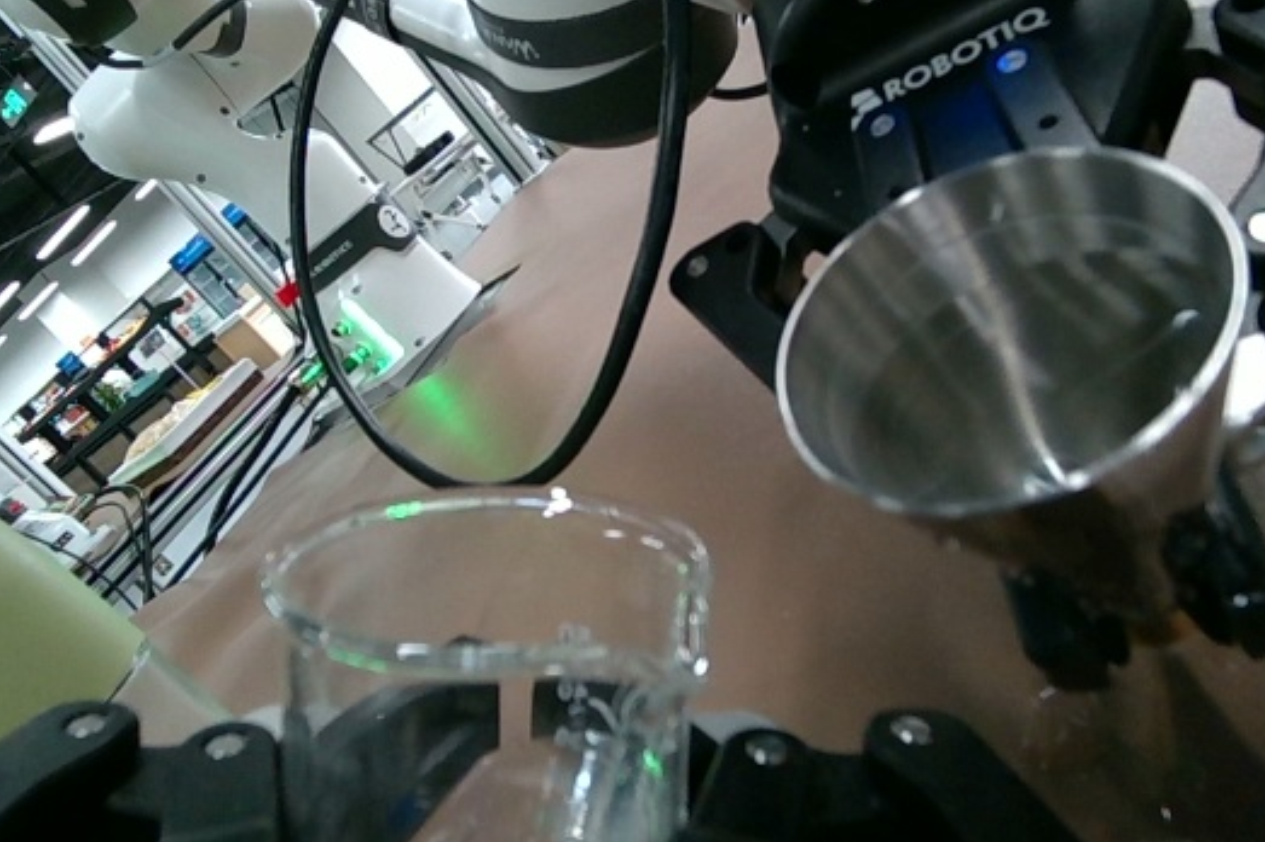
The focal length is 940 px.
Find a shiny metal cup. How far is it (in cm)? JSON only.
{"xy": [1007, 354], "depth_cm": 11.9}
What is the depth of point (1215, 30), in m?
0.156
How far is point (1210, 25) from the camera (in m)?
0.158
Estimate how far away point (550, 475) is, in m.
0.288
